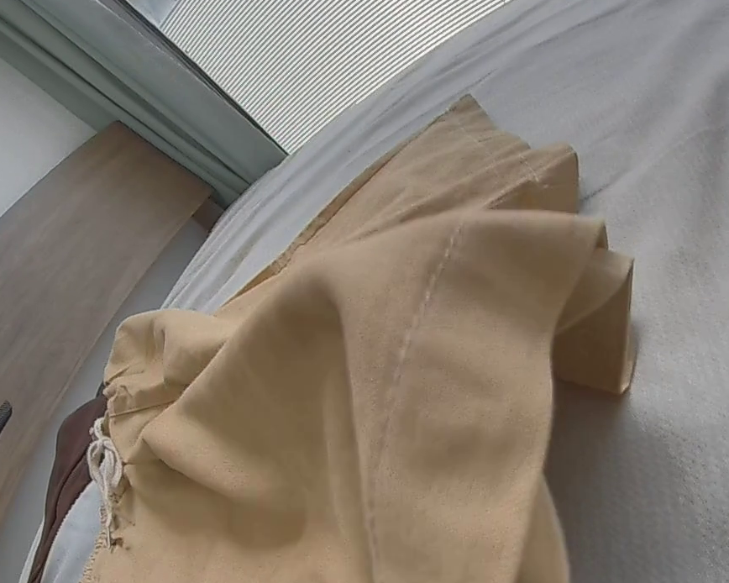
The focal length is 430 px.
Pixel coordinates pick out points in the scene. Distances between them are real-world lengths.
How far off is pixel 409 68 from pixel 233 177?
2.214 feet

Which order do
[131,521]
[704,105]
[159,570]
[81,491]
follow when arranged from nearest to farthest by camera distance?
[704,105], [159,570], [131,521], [81,491]

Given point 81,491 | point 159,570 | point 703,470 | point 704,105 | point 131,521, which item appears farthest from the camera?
point 81,491

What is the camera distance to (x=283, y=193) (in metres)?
0.797

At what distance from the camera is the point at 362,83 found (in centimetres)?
126.2

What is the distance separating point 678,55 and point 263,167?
128.5 centimetres

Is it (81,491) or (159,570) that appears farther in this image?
(81,491)

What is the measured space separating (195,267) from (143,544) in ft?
2.737

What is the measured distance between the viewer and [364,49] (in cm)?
119.9

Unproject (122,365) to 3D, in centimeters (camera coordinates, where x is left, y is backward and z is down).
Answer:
(23.5, -40.1, 5.8)

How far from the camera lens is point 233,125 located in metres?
1.316

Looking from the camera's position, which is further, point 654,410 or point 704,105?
point 704,105

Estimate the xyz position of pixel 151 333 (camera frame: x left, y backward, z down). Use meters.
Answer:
(0.174, -0.349, 0.026)

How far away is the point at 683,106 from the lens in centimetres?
16.8

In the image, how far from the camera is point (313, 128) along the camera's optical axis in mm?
1378

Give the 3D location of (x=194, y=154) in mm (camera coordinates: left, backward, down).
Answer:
(518, -1360, -434)

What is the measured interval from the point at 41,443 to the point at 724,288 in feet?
3.632

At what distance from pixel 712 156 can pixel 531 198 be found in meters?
0.071

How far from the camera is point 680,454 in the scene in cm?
7.8

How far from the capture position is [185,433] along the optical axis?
16.8 centimetres

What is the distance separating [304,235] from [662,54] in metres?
0.319

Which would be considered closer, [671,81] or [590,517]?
[590,517]

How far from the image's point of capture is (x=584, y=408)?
105mm
